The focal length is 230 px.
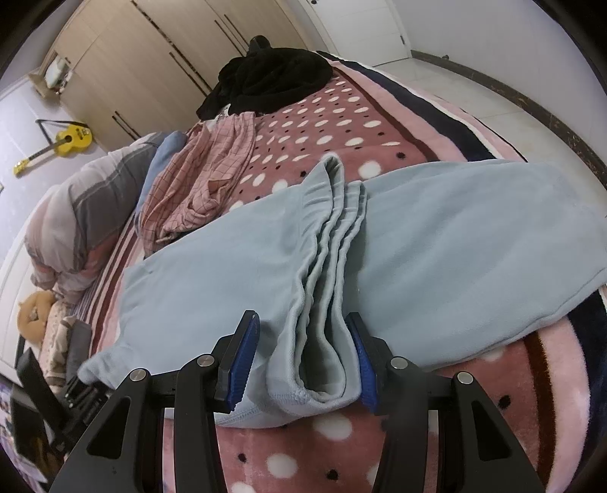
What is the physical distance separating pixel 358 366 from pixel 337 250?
6.6 cm

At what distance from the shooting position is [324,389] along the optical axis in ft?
0.300

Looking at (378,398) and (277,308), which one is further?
(277,308)

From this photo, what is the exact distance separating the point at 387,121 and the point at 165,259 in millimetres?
306

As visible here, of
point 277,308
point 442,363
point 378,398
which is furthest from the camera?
point 277,308

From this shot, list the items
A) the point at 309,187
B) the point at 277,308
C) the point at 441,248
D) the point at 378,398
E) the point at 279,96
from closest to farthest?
the point at 378,398, the point at 441,248, the point at 277,308, the point at 309,187, the point at 279,96

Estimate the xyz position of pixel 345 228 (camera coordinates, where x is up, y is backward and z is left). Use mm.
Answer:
(19, -139, -29)

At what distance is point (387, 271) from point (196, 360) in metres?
0.103

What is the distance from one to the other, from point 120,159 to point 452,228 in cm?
100.8

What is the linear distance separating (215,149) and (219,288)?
11.09 inches

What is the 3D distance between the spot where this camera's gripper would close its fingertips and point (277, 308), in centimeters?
1.7

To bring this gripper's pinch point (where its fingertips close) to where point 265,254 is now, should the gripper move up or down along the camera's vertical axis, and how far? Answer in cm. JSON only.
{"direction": "up", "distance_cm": 4.0}

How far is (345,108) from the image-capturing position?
0.938 ft

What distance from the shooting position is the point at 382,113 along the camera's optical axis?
0.230m

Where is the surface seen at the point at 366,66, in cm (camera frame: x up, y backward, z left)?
(45.9, -40.1, -16.4)

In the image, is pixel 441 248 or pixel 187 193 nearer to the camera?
pixel 441 248

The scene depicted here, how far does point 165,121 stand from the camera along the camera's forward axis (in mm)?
1552

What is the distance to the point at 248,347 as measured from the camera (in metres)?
0.094

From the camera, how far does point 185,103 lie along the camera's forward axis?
146.3cm

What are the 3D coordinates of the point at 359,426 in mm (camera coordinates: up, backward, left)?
(-84, -93, -31)

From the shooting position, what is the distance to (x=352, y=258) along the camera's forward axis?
136 millimetres

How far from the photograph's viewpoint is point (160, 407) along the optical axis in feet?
0.202

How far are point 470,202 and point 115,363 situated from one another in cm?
39.0

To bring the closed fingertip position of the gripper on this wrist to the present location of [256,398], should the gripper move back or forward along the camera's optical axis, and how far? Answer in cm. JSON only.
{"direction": "back", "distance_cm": 2.7}

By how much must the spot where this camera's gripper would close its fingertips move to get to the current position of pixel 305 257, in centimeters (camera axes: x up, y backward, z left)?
(3.7, 0.2, -0.3)

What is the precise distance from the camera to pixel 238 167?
1.024 feet
